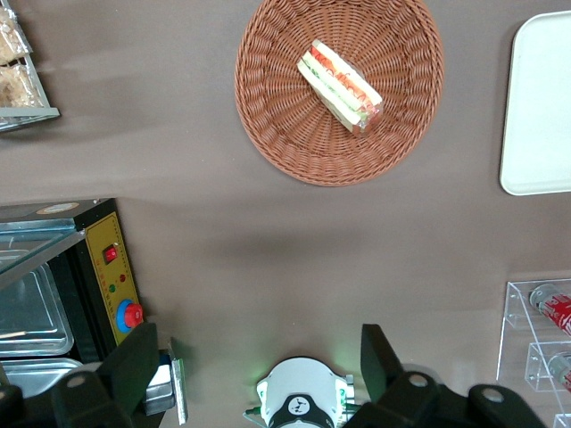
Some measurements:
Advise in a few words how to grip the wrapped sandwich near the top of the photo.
Gently, without squashing it
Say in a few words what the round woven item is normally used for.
Holding or serving food
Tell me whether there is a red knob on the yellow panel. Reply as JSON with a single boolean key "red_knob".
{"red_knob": true}
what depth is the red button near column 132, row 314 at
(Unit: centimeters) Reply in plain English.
Approximately 61.2 centimeters.
